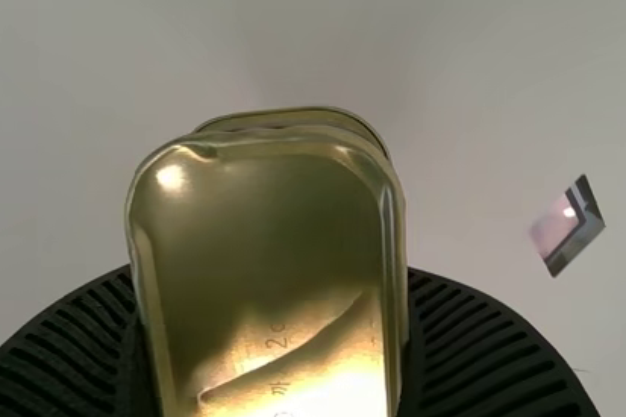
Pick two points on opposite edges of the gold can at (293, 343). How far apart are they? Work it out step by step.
Physical span ≈ 4.6 cm
Opposite edges: (150, 353), (407, 336)
Span in the image = sqrt((407 - 150)^2 + (353 - 336)^2) = 258 px
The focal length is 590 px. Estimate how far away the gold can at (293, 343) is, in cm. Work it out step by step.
Distance from the camera = focal length * physical span / span in the image = 590 * 4.6 / 258 = 10.5 cm
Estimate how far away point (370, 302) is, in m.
0.104
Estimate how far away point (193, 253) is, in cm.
10.2
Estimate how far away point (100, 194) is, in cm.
23.6
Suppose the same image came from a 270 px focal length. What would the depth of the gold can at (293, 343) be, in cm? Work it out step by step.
Distance from the camera = focal length * physical span / span in the image = 270 * 4.6 / 258 = 4.8 cm
